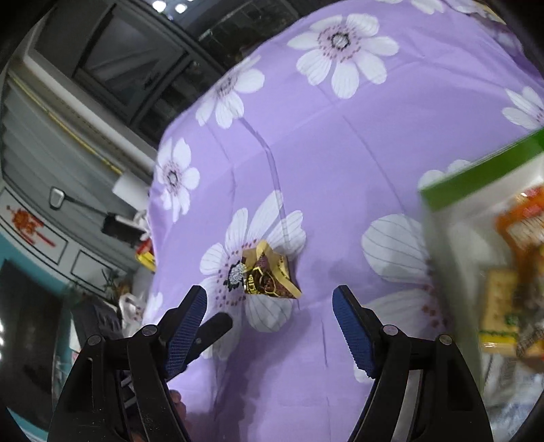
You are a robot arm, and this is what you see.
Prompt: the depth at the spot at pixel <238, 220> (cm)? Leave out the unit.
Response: 37.6

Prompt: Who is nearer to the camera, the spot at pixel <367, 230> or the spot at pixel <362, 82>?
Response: spot at pixel <367, 230>

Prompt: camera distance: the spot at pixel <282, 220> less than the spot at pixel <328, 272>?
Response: no

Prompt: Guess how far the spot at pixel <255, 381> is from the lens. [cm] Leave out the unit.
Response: 19.3

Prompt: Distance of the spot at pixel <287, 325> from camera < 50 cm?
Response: yes

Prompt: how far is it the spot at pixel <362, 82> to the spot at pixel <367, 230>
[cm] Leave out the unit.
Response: 31.4

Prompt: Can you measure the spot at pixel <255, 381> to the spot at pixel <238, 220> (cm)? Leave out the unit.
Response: 26.6

